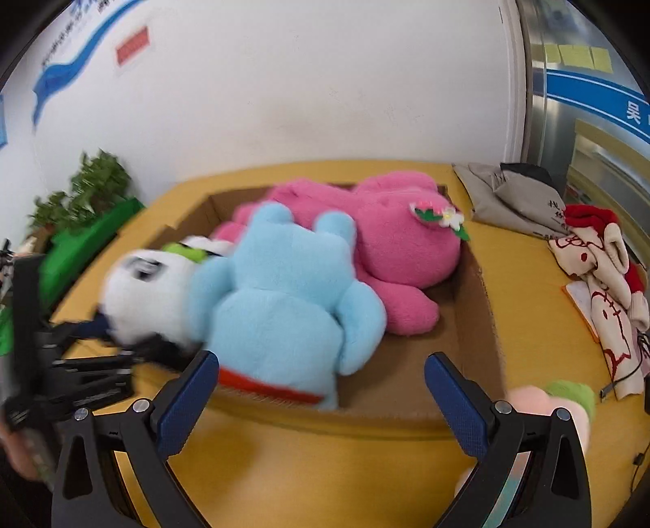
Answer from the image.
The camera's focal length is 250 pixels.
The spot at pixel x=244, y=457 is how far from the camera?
The spot at pixel x=244, y=457 has a depth from the camera of 20.3 centimeters.
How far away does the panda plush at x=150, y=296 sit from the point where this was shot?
From where the picture was taken, the panda plush at x=150, y=296 is about 19.7 centimeters away.
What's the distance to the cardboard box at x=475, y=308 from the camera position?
The distance from the camera to the cardboard box at x=475, y=308 is 23.5 centimeters.
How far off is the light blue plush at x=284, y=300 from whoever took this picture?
The light blue plush at x=284, y=300 lies at roughly 20.4 centimeters from the camera.
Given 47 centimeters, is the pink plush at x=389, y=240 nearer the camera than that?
yes
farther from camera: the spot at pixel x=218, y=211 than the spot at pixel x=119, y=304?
yes
